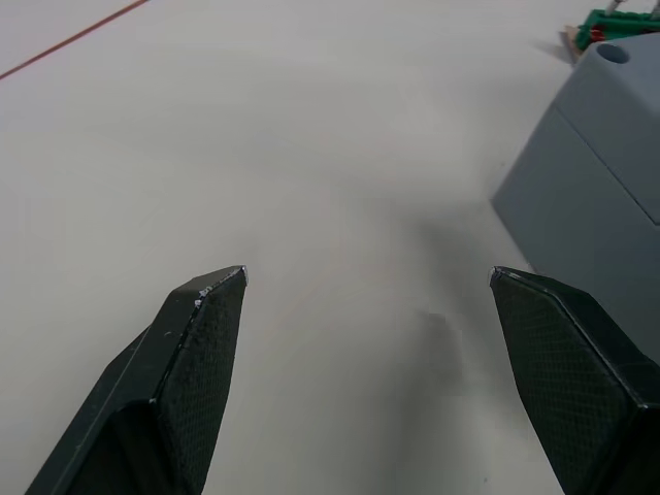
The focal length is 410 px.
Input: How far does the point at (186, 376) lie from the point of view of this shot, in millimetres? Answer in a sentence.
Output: The estimated depth of the point at (186, 376) from the camera is 63 mm.
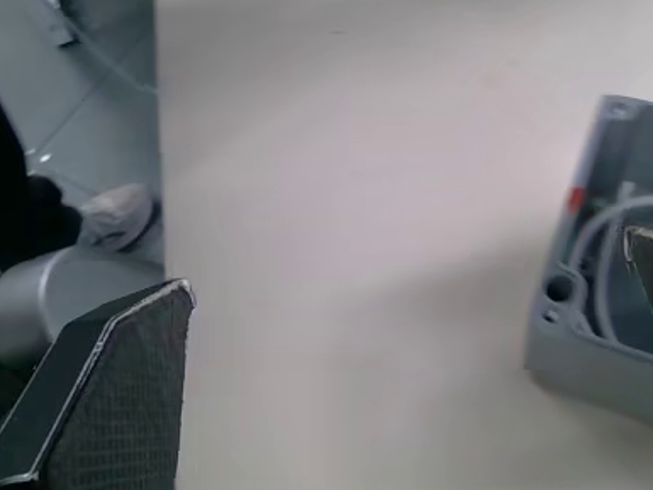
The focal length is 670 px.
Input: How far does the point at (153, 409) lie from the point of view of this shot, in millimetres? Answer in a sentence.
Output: The estimated depth of the point at (153, 409) from the camera is 87 mm.
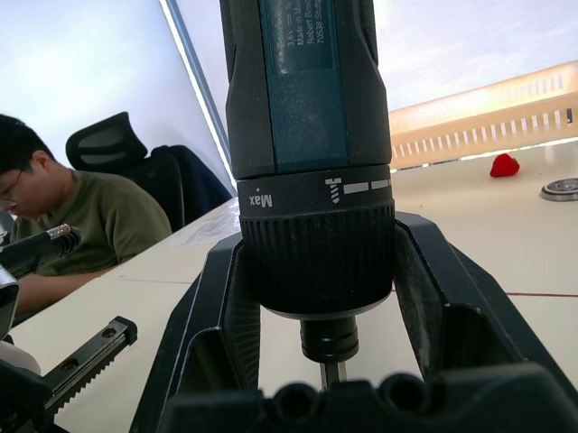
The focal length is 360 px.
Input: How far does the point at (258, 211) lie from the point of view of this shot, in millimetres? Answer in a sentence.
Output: The estimated depth of the point at (258, 211) from the camera is 79 mm.
